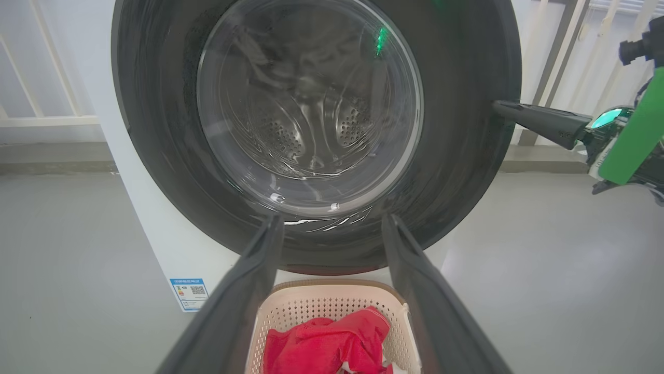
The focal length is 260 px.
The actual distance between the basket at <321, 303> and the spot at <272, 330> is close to 11 cm.
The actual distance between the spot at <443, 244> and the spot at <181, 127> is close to 49 cm.
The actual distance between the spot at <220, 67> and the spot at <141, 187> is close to 23 cm.
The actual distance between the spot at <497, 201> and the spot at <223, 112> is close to 108 cm.
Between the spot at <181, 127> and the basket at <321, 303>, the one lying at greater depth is the basket at <321, 303>.
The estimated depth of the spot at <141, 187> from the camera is 39 cm.
